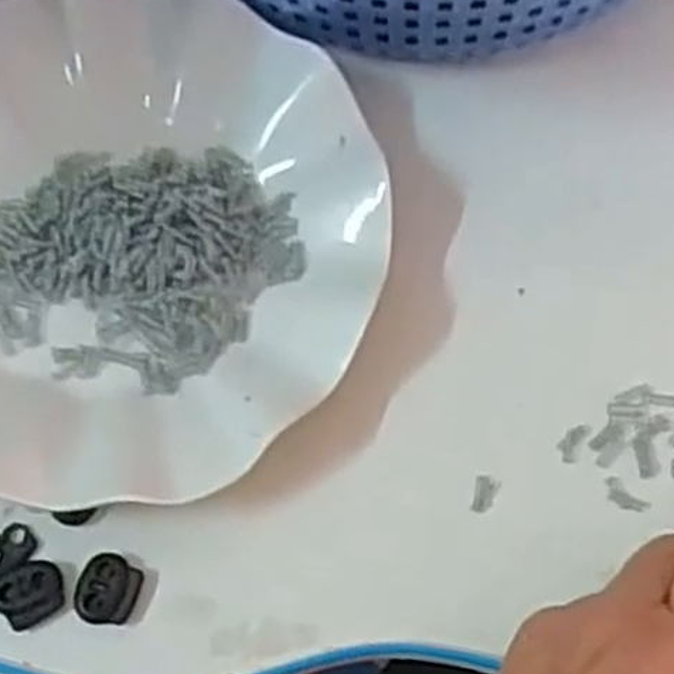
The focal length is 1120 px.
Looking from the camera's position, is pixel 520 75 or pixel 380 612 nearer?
pixel 380 612

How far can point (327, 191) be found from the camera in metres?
0.379

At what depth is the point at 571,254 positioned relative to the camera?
38.1 centimetres

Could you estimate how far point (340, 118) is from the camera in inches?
15.14

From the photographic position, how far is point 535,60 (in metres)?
0.412

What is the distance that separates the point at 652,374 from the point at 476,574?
0.087m

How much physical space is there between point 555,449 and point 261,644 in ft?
0.364

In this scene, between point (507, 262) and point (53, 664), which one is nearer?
point (53, 664)

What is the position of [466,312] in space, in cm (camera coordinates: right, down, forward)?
(4.3, -0.8, 37.5)

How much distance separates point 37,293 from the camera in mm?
377

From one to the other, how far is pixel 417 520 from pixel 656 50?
19.3 cm

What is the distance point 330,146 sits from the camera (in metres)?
0.383

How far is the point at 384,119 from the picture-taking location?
0.403 m

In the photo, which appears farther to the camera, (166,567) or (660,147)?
(660,147)

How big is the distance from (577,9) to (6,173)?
8.02 inches

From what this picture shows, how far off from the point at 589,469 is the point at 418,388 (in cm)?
6.0

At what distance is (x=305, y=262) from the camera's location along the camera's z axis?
1.226 ft

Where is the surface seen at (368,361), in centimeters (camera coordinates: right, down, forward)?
(1.0, 0.9, 36.5)

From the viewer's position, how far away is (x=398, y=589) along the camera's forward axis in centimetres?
34.0

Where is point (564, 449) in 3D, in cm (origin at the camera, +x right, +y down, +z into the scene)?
(7.2, 3.6, 35.2)
